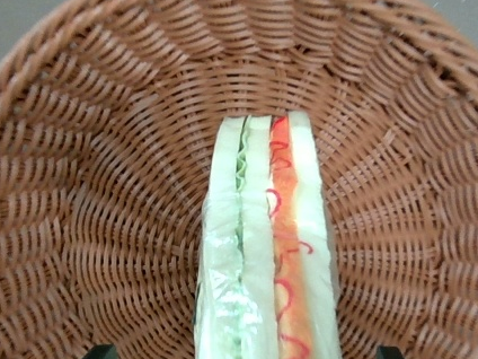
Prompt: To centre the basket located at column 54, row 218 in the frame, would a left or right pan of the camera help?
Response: left

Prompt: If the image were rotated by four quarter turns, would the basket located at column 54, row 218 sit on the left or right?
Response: left

